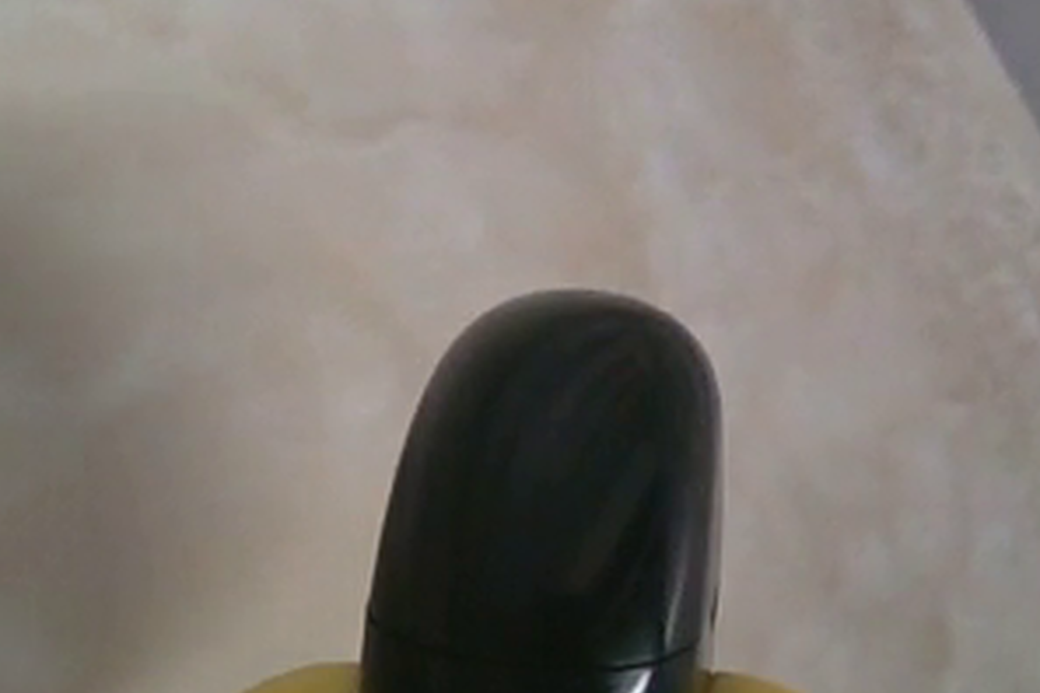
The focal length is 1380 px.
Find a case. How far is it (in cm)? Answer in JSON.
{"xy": [541, 537], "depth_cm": 7.7}
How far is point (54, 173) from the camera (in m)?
0.16
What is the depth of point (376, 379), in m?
0.18
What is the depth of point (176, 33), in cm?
18.2
